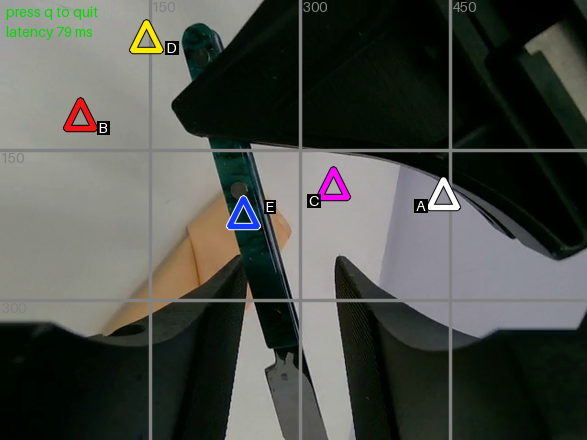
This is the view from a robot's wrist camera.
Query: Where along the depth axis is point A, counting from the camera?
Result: 703 mm
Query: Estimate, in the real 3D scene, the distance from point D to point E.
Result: 240 mm
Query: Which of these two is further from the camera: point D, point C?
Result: point C
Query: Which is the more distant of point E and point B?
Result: point B
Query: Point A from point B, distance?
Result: 633 mm
